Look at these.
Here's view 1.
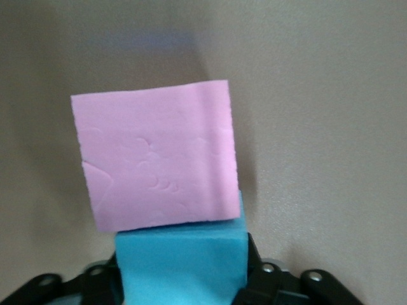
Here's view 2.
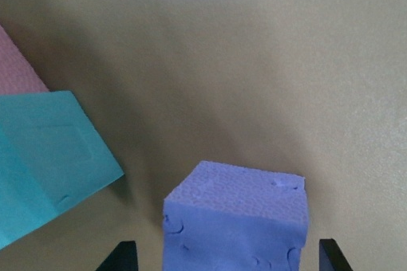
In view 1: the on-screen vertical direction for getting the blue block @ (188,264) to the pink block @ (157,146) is up
